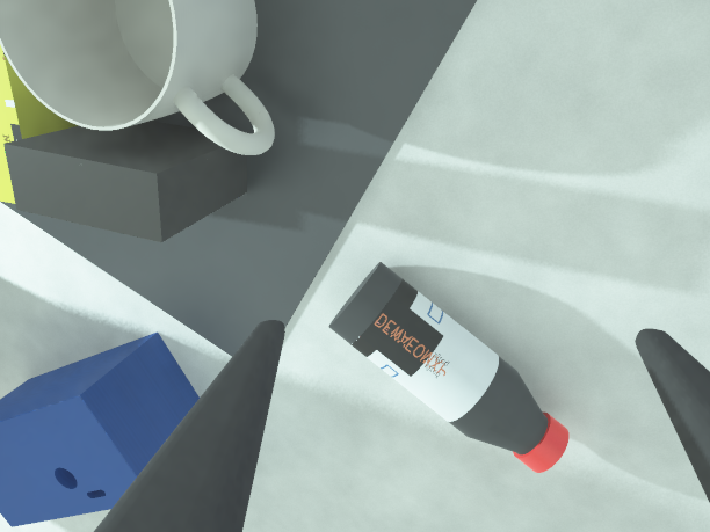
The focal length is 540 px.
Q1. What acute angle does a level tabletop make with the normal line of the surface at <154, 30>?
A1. 90°

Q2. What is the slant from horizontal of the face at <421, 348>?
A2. 32°

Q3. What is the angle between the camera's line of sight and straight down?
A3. 31°

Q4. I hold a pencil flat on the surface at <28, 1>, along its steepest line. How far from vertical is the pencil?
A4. 1°

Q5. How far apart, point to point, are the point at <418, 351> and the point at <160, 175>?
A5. 15 cm

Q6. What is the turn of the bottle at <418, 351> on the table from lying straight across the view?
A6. 35°

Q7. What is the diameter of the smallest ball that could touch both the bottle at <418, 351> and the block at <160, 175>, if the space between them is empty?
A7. 9 cm

